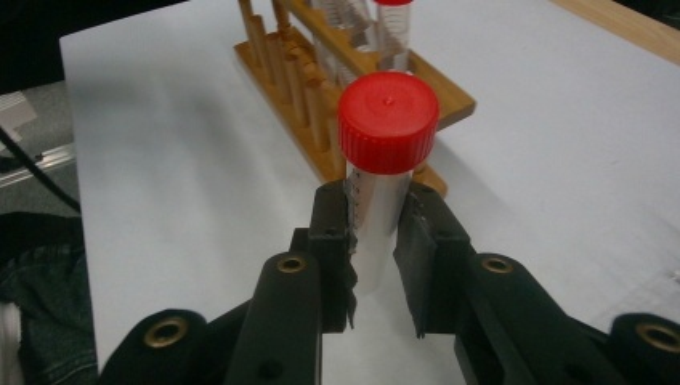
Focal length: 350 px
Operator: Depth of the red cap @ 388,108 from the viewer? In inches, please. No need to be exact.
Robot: 2 in.
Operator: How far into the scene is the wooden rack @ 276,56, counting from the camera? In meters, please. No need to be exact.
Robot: 0.25 m.
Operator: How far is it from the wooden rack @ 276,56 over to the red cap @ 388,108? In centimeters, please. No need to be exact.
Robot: 22 cm.
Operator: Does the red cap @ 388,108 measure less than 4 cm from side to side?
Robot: Yes.
